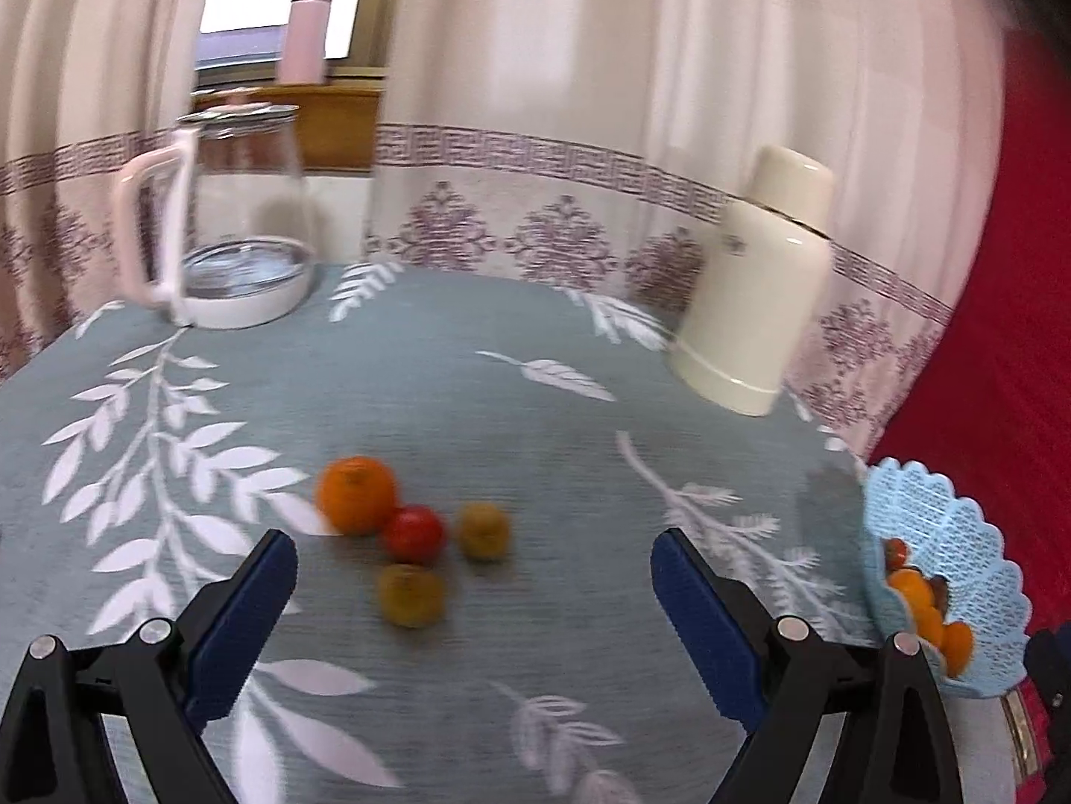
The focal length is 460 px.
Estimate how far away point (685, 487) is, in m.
0.27
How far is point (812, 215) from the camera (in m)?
0.29
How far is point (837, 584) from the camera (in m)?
0.21
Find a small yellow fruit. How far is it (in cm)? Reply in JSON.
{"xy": [410, 594], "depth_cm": 16.9}
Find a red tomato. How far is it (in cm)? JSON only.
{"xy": [414, 537], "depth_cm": 19.4}
